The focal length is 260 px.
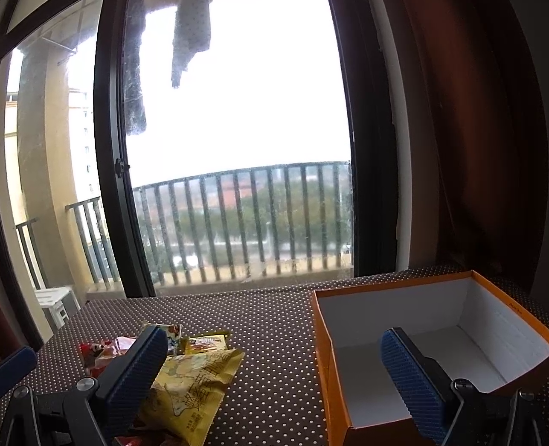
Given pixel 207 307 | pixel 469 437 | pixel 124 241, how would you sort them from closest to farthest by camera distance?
pixel 469 437
pixel 207 307
pixel 124 241

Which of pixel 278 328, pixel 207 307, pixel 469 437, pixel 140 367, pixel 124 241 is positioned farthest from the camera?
pixel 124 241

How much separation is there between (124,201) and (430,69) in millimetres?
915

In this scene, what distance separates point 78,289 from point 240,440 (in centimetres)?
256.2

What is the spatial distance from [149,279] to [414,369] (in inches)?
34.40

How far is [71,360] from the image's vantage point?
1.170 feet

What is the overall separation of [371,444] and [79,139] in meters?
2.641

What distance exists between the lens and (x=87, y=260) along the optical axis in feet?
7.018

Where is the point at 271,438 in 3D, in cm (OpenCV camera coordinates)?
(-0.5, 24.8, 23.2)

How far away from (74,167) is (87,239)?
70.2 cm

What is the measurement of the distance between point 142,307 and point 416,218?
0.751m

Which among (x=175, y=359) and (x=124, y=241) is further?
(x=124, y=241)

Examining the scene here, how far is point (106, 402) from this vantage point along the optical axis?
0.195ft

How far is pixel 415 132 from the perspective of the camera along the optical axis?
59.2 centimetres

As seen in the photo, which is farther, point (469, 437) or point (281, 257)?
point (281, 257)

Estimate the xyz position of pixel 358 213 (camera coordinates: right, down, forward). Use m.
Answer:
(0.249, -0.033, 0.763)

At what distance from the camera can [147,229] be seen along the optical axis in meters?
0.782

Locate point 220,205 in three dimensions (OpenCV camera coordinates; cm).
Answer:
(-16.2, -5.3, 79.0)

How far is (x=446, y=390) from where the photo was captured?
0.187ft

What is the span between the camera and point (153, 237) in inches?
31.15

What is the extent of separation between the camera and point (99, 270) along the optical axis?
2.155 m

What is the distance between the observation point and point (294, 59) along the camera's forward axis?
0.685 m

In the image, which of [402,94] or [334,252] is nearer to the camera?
[402,94]
